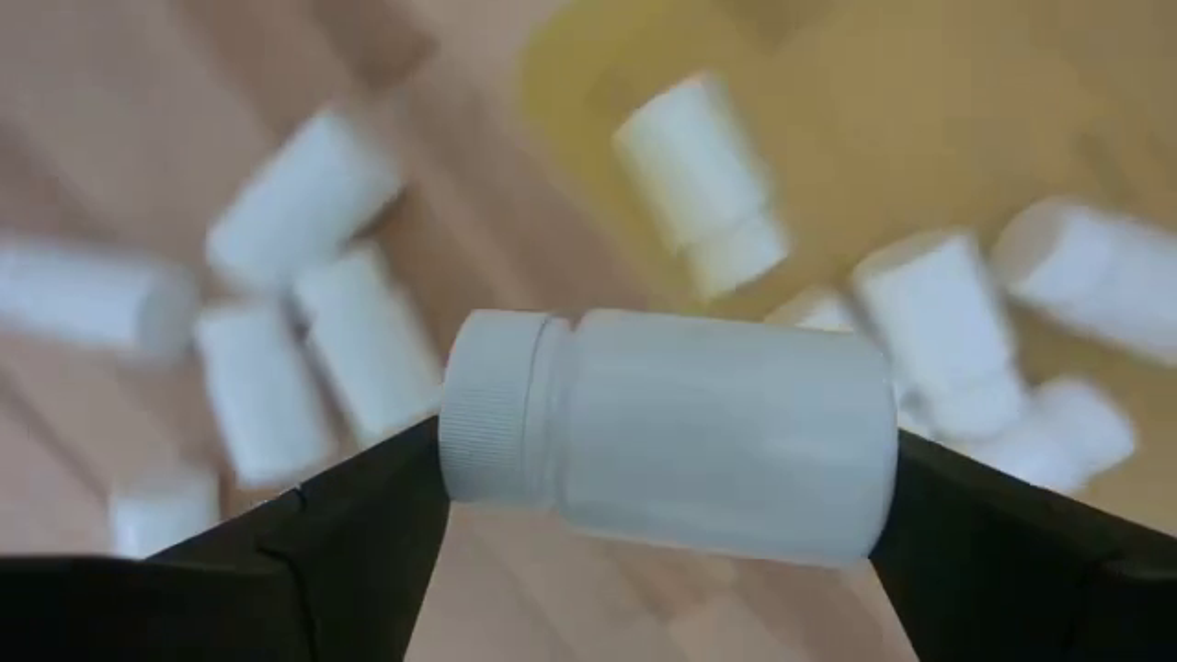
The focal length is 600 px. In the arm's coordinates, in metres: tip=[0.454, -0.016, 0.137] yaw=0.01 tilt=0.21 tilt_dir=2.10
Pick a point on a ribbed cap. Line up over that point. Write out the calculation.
Ribbed cap: pixel (482, 436)
Where the gripper would land: (649, 435)
Offset right in the picture ≈ -0.025 m
Offset up in the picture ≈ 0.006 m
Picture right, in the arm's axes = (cos(yaw), sin(yaw)) = (cos(0.01), sin(0.01)) = (1.000, 0.010)
Picture up, in the arm's axes = (-sin(yaw), cos(yaw)) = (-0.010, 1.000)
Move = offset right × picture right + offset up × picture up = -0.025 × (1.000, 0.010) + 0.006 × (-0.010, 1.000) = (-0.025, 0.006) m
New position = tip + move = (0.454, -0.016) + (-0.025, 0.006) = (0.429, -0.010) m
Distance to move = √((-0.025)² + 0.006²) = 0.026 m
Lined up already (within 0.02 m)? 0.026 ≥ 0.02, so no
